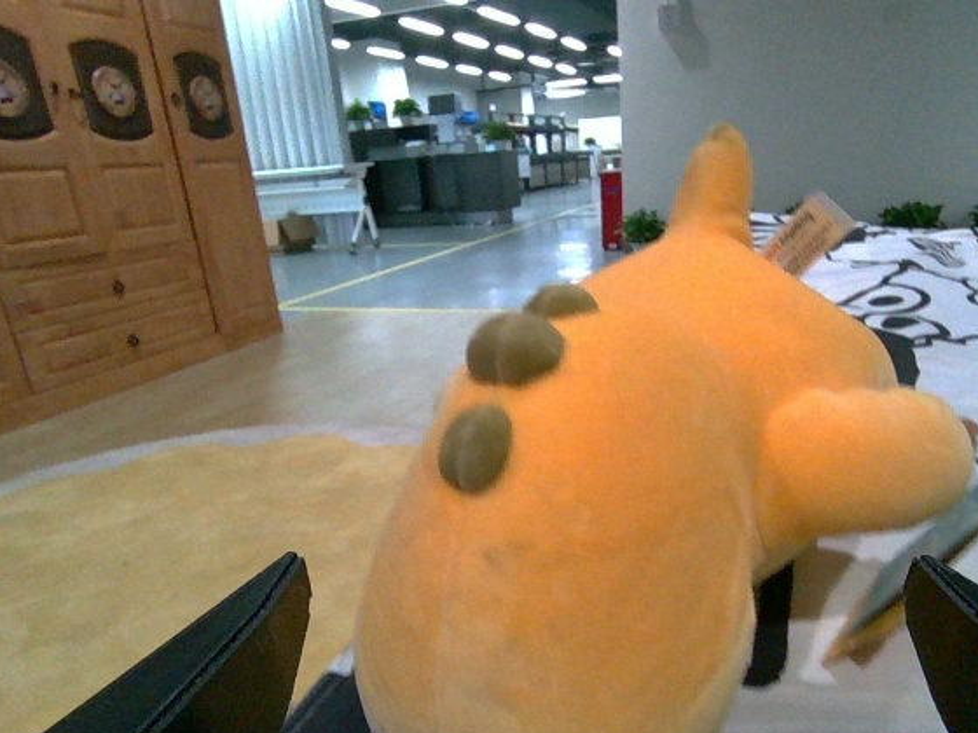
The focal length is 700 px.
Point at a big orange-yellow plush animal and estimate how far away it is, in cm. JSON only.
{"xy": [598, 472], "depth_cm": 14.6}
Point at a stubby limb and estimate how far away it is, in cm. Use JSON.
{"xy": [860, 458], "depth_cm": 18.3}
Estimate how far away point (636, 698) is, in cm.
14.2
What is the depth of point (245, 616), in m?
0.084
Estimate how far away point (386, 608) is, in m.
0.155
